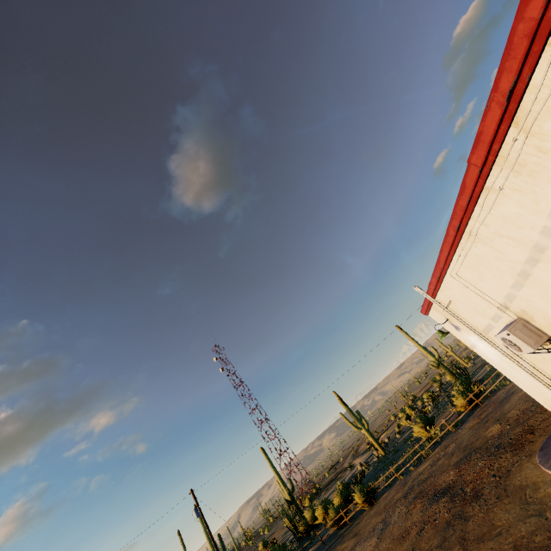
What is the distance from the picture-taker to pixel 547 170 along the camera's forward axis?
9.66ft

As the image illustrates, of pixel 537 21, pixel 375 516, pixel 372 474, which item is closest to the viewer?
pixel 537 21

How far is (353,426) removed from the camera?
3634cm

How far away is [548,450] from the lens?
8.14m

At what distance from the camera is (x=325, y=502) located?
88.3 ft

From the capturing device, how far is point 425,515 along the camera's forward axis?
10.9 metres

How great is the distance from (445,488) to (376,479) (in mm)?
18383

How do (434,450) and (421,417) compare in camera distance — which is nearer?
(434,450)

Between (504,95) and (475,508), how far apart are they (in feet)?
37.9

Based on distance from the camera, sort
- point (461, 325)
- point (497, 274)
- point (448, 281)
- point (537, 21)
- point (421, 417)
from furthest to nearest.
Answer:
point (421, 417) → point (461, 325) → point (448, 281) → point (497, 274) → point (537, 21)

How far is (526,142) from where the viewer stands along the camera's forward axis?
2.89 metres

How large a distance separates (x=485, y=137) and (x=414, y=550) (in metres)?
12.9

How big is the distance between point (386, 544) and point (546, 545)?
323 inches

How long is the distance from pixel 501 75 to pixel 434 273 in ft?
16.5

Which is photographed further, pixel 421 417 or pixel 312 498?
pixel 312 498

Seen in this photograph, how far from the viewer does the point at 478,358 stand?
5362cm

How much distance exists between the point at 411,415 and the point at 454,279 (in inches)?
2148

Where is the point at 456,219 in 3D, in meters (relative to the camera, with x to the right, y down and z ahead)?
(3.01, -0.94, 4.58)

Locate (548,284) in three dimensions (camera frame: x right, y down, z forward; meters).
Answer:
(4.17, 0.14, 4.21)

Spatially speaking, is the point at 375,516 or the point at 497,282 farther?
the point at 375,516

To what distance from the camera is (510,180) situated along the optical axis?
3377 mm

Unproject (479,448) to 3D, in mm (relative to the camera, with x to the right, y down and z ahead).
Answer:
(9034, 7626, 12172)

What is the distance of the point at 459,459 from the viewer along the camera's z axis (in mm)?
13031
